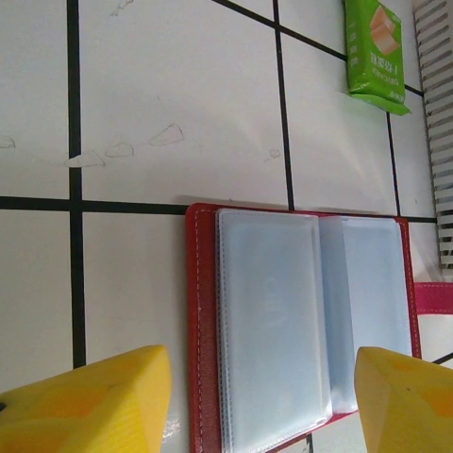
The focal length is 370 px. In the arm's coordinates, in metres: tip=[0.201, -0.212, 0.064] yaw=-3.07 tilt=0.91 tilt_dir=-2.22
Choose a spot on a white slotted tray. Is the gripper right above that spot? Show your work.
White slotted tray: at (451, 103)
Going straight down, the gripper lands at: (161, 342)
Gap right in the image ≈ 0.202 m
Gap up in the image ≈ 0.152 m
Image right, in the arm's axes = (cos(yaw), sin(yaw)) = (cos(-3.07), sin(-3.07)) = (-0.997, -0.072)
Image up, in the arm's axes = (-sin(yaw), cos(yaw)) = (0.072, -0.997)
Move = gap right × image right + gap up × image up = 0.202 × (-0.997, -0.072) + 0.152 × (0.072, -0.997) = (-0.190, -0.166) m
Goal = tip + move = (0.201, -0.212) + (-0.190, -0.166) = (0.011, -0.378) m
Distance to move = √((-0.190)² + (-0.166)²) = 0.252 m
Lined up (within 0.02 m)? 0.252 ≥ 0.02, so no
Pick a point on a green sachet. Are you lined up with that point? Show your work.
Green sachet: at (374, 32)
Going straight down, the gripper lands at: (161, 342)
Gap right in the image ≈ 0.123 m
Gap up in the image ≈ 0.176 m
Image right, in the arm's axes = (cos(yaw), sin(yaw)) = (cos(-3.07), sin(-3.07)) = (-0.997, -0.072)
Image up, in the arm's axes = (-sin(yaw), cos(yaw)) = (0.072, -0.997)
Move = gap right × image right + gap up × image up = 0.123 × (-0.997, -0.072) + 0.176 × (0.072, -0.997) = (-0.110, -0.184) m
Goal = tip + move = (0.201, -0.212) + (-0.110, -0.184) = (0.091, -0.396) m
Distance to move = √((-0.110)² + (-0.184)²) = 0.214 m
Lined up (within 0.02 m)? 0.214 ≥ 0.02, so no
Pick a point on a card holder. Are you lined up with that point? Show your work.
Card holder: at (275, 391)
Going straight down, the gripper lands at: (161, 342)
Gap right in the image ≈ 0.046 m
Gap up in the image ≈ -0.021 m
Image right, in the arm's axes = (cos(yaw), sin(yaw)) = (cos(-3.07), sin(-3.07)) = (-0.997, -0.072)
Image up, in the arm's axes = (-sin(yaw), cos(yaw)) = (0.072, -0.997)
Move = gap right × image right + gap up × image up = 0.046 × (-0.997, -0.072) + (-0.021) × (0.072, -0.997) = (-0.047, 0.018) m
Goal = tip + move = (0.201, -0.212) + (-0.047, 0.018) = (0.154, -0.194) m
Distance to move = √((-0.047)² + 0.018²) = 0.050 m
Lined up (within 0.02 m)? 0.050 ≥ 0.02, so no
